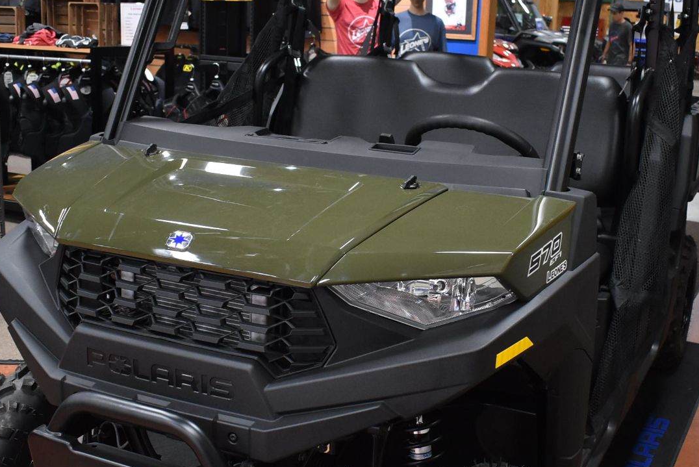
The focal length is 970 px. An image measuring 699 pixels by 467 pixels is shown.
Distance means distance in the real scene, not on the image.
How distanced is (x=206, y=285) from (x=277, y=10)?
1564 mm

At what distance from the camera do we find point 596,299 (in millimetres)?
2306

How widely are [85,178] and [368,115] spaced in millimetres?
1162

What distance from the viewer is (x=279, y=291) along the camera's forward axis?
183 cm

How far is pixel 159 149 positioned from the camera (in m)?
2.44

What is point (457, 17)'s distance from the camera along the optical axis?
7.36 meters

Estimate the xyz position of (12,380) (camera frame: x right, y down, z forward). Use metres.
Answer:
(-0.83, 0.36, 2.40)

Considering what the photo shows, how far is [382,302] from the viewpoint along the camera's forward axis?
72.4 inches

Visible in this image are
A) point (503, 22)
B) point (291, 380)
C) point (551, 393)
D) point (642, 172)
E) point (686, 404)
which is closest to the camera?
point (291, 380)

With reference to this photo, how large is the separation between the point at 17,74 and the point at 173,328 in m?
5.68

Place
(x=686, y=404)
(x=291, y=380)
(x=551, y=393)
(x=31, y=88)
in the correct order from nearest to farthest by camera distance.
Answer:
(x=291, y=380) → (x=551, y=393) → (x=686, y=404) → (x=31, y=88)

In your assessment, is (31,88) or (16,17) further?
(16,17)

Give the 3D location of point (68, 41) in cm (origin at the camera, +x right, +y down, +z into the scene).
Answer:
(-195, -133, 687)

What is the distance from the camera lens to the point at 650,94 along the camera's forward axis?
115 inches

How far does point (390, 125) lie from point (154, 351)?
4.74ft

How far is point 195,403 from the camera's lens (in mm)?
1831

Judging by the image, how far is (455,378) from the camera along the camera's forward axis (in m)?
1.74

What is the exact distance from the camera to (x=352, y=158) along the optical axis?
2267 mm

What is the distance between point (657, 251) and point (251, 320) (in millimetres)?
1515

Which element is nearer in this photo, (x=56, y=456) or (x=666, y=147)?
(x=56, y=456)

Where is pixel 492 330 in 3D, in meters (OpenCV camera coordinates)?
(0.27, 0.18, 1.81)

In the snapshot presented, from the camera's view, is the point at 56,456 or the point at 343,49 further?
the point at 343,49

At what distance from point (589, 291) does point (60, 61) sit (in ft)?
17.8
